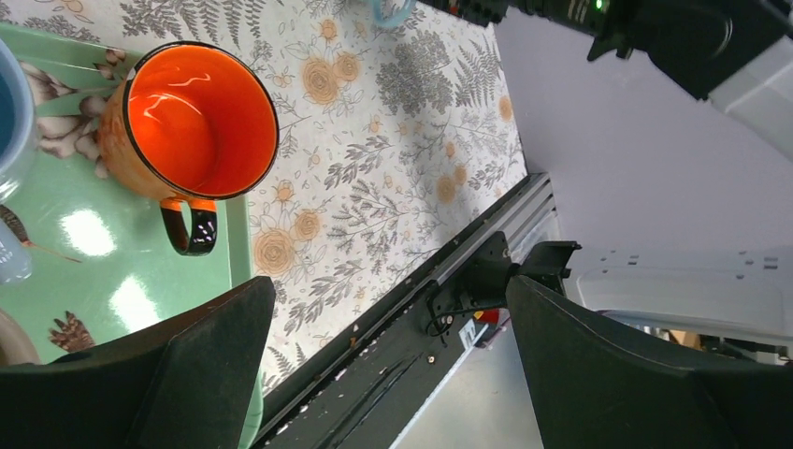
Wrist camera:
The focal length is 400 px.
**Question:** If the handle at 194,243 were pushed to the left in the image, would it end up nearer the photo's centre?
**Answer:** no

**Question:** Once the photo is flipped top to bottom, which side of the frame holds the handle at 194,243, right or left?
**Answer:** left

**Question:** Swinging the camera right or left: which one points it more at the green tray at 136,284?
**Answer:** left

**Question:** To get farther from the blue mug at 18,108, which way should the gripper slide sideways in the camera's view, left or right?
**Answer:** right

